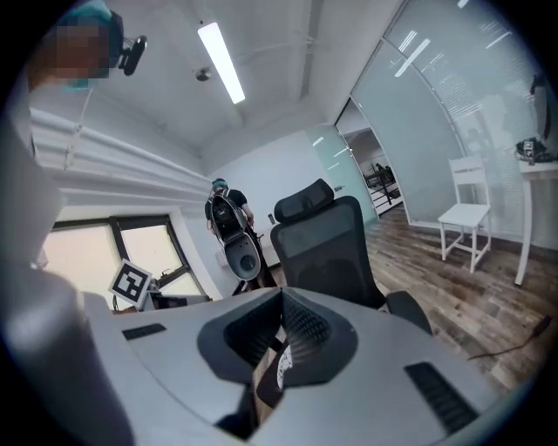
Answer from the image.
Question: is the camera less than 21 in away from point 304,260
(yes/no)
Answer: no

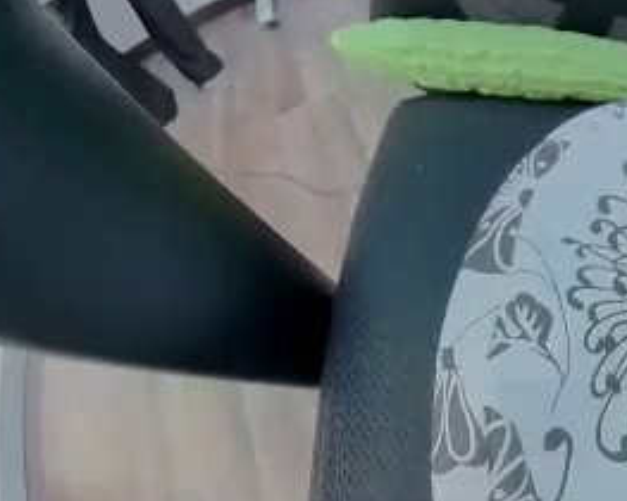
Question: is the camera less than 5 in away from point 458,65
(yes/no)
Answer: no

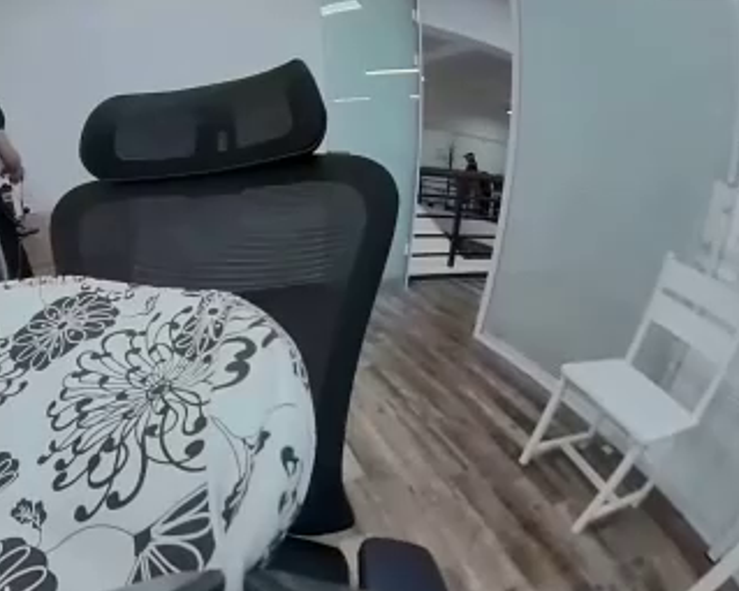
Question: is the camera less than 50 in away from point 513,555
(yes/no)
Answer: yes

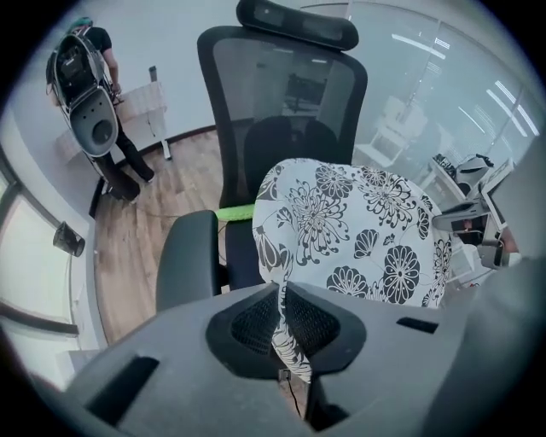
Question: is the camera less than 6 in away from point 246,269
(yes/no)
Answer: no

